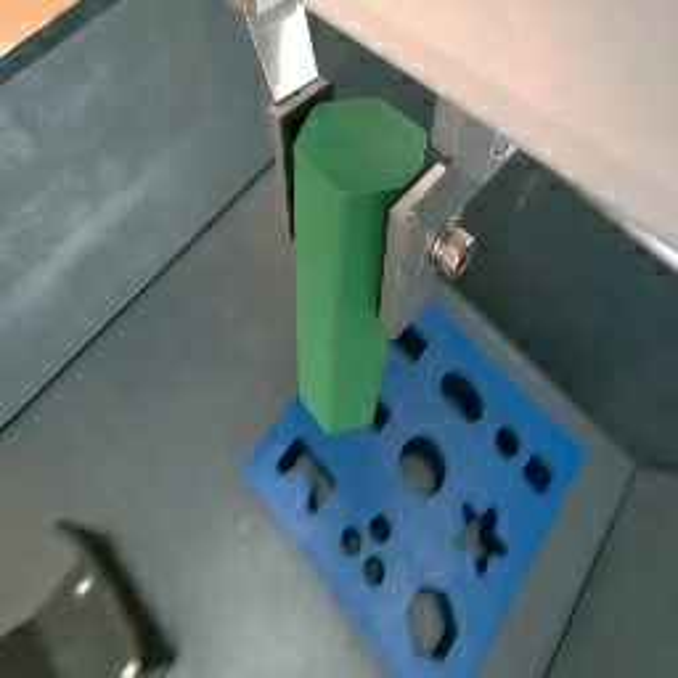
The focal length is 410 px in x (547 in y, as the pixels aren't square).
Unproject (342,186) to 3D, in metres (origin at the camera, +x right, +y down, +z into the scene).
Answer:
(0.003, -0.032, 0.115)

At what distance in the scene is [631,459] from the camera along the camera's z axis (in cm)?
42.5

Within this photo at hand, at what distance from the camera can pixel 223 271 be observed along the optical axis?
0.512m

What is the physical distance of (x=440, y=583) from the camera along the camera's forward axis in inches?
13.68

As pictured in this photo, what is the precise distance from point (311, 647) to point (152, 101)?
1.570 feet

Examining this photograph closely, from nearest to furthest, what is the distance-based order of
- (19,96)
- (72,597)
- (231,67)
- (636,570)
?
(636,570), (72,597), (19,96), (231,67)

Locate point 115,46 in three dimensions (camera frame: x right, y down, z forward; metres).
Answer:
(-0.244, -0.248, 0.462)

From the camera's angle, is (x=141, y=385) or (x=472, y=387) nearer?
(x=472, y=387)

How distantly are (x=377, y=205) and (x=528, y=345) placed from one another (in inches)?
15.69

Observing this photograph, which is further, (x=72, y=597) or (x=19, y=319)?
(x=19, y=319)

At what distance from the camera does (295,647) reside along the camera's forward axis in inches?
14.86

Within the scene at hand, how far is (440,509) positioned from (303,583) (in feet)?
0.466

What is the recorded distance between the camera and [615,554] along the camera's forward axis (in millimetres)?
383

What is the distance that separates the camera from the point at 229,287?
0.505m

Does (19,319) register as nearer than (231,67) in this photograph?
Yes

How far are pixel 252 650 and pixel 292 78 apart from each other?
14.78 inches

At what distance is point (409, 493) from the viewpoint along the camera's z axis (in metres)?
0.372

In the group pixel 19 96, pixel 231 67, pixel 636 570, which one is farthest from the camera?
pixel 231 67

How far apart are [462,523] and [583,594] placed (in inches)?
5.27

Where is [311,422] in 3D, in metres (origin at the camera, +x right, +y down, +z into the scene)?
(-0.019, 0.060, 0.396)

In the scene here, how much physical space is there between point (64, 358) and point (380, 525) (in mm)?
377

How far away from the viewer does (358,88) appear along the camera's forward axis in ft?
1.515

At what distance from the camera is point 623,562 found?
374 millimetres
